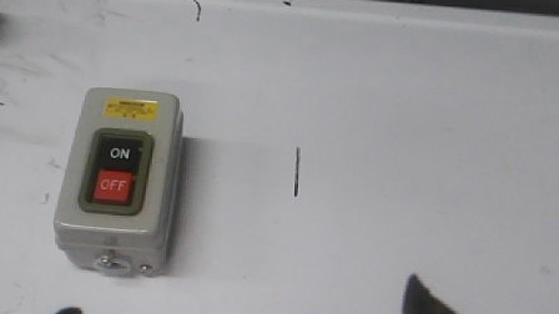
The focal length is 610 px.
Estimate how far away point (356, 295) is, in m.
0.350
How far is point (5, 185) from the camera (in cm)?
38.0
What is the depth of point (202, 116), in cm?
41.4
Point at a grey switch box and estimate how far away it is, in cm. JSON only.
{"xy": [120, 178], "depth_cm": 32.3}
